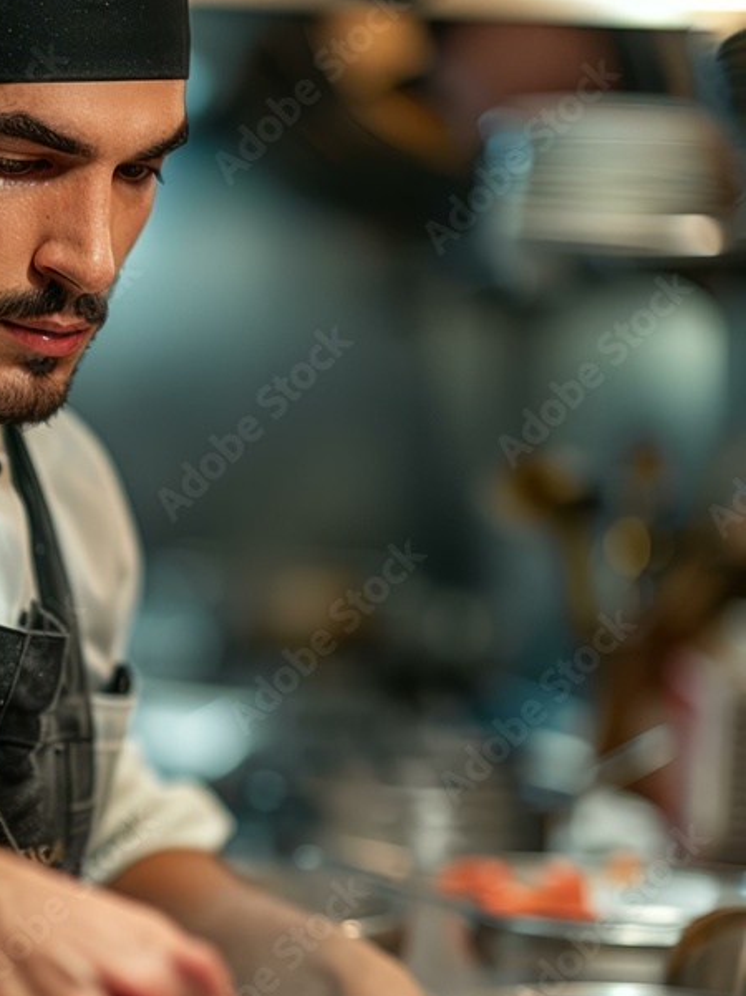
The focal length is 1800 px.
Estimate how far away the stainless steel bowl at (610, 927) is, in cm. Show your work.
Opposite edges: (436, 887), (745, 893)
Actual size ≈ 31.0 cm
Apparent size = sqrt((745 - 436)^2 + (893 - 887)^2) = 309 px
Distance from the camera = focal length * actual size / apparent size = 1800 * 31.0 / 309 = 180.6 cm
